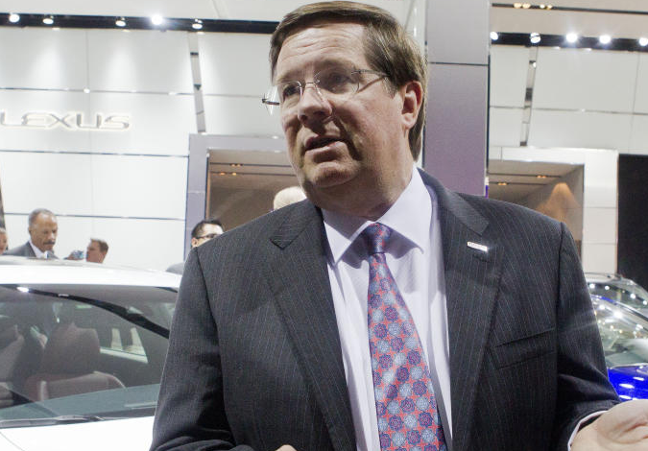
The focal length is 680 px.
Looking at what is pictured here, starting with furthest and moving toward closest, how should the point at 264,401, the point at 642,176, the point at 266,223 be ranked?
the point at 642,176, the point at 266,223, the point at 264,401

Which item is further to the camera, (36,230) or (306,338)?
(36,230)

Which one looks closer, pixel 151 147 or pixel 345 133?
pixel 345 133

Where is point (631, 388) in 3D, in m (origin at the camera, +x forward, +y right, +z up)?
(3.76, 1.76, -0.93)

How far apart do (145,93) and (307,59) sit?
11467mm

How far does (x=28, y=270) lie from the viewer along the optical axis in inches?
114

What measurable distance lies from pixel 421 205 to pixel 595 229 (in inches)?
504

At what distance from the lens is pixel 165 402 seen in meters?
1.11

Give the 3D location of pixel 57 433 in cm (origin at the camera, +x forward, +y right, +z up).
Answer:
(217, -83, -65)

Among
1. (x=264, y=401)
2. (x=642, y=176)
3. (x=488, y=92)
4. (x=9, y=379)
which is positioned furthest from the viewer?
(x=642, y=176)

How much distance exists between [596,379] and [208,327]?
0.66 m

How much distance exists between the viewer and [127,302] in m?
2.96

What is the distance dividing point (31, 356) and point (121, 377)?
333mm

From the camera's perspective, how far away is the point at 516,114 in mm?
12758

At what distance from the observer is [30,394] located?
7.96 ft

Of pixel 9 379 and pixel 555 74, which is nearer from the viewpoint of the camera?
pixel 9 379

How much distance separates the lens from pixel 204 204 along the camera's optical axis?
1194 centimetres

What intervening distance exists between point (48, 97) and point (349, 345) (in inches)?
483

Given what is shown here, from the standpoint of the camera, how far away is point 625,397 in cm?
368

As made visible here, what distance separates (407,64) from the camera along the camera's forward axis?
51.6 inches

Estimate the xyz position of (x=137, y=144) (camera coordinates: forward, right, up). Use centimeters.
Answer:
(1203, -316, 137)

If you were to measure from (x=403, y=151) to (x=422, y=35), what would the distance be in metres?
4.24

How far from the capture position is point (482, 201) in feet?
4.32
